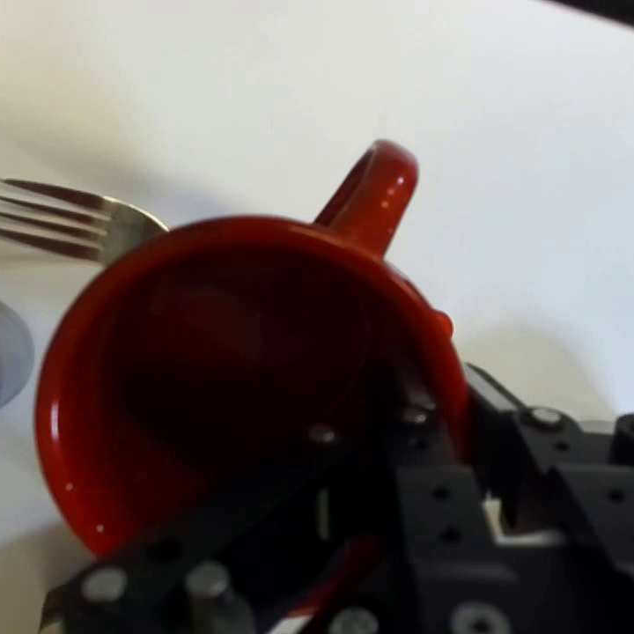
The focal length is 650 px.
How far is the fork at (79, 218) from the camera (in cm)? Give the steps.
Real span ~ 2.6 cm
Endpoints: (70, 256), (86, 192)
Span in pixels = sqrt((86 - 70)**2 + (256 - 192)**2) = 66 px
Distance from the camera = focal length * real span / span in pixels = 650 * 2.6 / 66 = 25.6 cm
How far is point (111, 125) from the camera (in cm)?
25.4
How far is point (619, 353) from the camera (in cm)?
33.2
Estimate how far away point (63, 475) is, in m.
0.143
